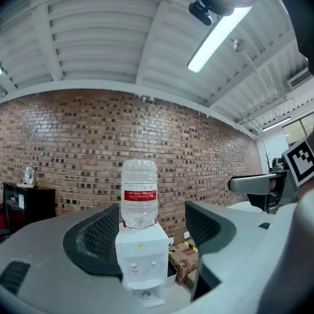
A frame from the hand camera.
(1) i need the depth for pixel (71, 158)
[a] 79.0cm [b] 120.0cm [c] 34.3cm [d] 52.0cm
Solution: a
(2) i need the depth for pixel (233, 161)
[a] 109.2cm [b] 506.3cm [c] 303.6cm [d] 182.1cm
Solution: d
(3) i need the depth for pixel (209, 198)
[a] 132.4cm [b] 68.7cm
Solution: a
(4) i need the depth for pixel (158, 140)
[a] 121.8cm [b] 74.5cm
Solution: a
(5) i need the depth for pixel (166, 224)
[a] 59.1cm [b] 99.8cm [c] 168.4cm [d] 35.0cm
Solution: b
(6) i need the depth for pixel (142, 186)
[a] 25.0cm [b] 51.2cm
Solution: b
